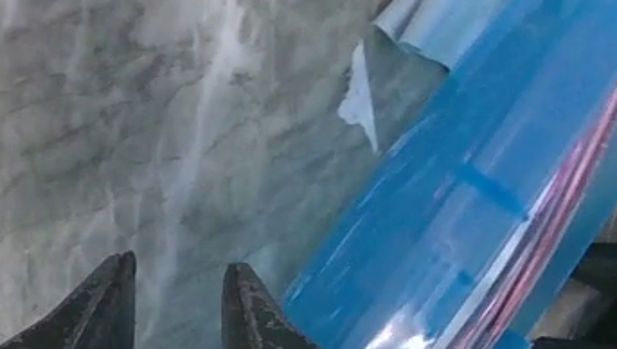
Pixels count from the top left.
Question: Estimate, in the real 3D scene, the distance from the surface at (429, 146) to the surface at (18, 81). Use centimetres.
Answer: about 8.9 cm

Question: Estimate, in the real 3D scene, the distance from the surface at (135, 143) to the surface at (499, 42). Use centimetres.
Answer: about 8.4 cm

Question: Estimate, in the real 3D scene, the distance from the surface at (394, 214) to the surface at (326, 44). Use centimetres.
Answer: about 5.0 cm

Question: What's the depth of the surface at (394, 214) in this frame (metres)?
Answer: about 0.166 m

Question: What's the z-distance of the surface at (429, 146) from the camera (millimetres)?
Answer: about 172 mm

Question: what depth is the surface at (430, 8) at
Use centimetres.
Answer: about 18.7 cm

